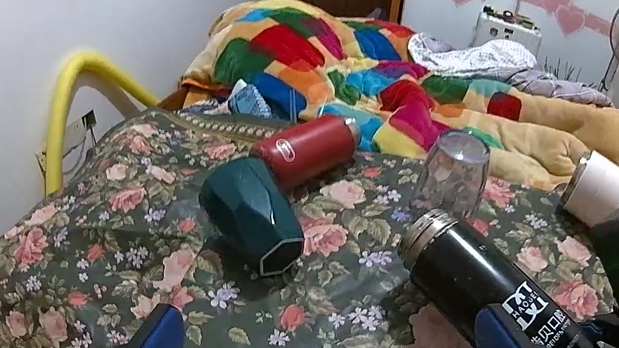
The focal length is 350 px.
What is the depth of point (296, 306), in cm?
27.7
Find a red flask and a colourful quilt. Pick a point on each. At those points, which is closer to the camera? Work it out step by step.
Red flask: at (305, 150), depth ≈ 35.4 cm
Colourful quilt: at (311, 63), depth ≈ 74.3 cm
Comparison: 35.4 < 74.3
Closer: red flask
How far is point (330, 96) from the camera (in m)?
0.72
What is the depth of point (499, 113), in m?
0.76
